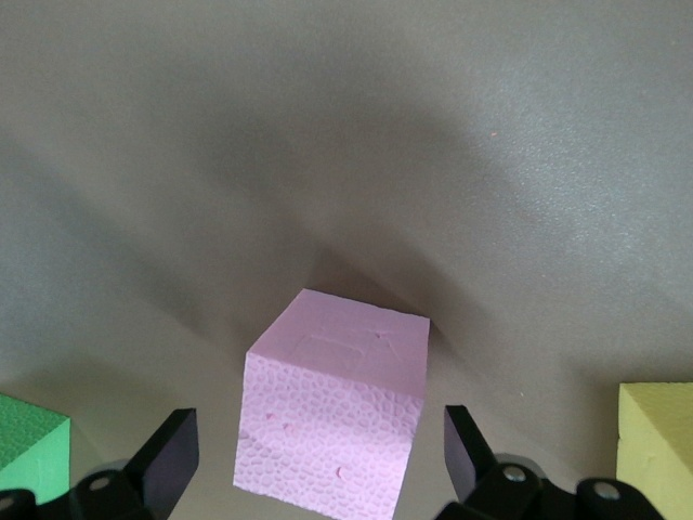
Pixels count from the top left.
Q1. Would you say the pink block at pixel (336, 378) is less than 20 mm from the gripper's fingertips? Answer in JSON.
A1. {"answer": false}

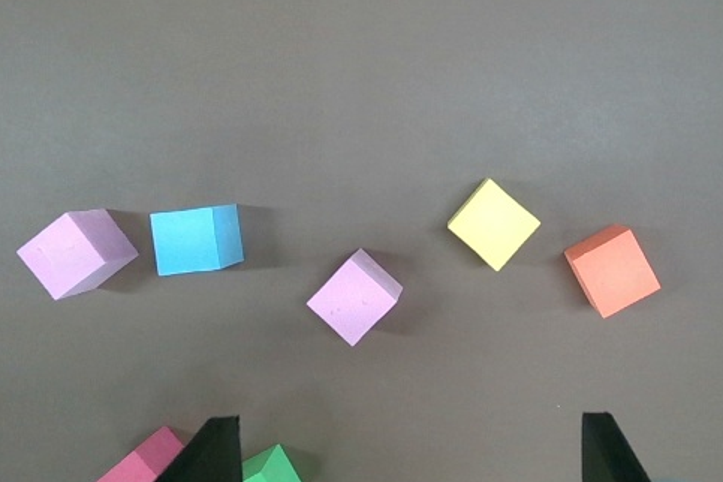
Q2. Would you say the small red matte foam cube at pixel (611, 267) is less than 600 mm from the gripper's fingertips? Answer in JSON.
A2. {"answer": true}

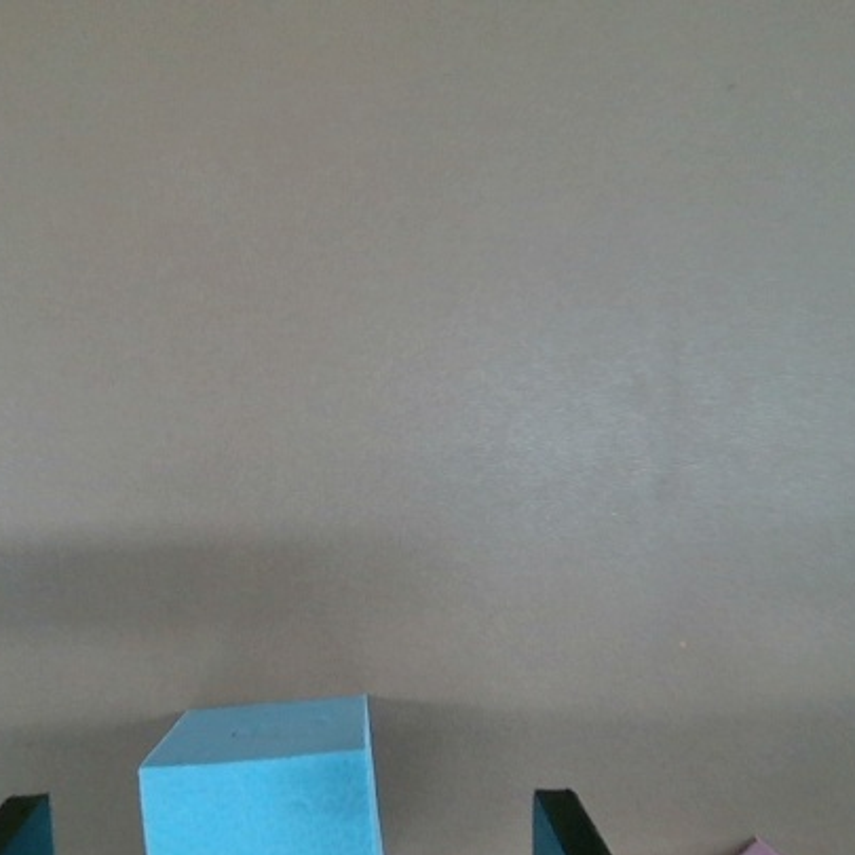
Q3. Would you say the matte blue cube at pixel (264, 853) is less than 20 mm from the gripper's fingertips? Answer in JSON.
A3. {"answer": false}

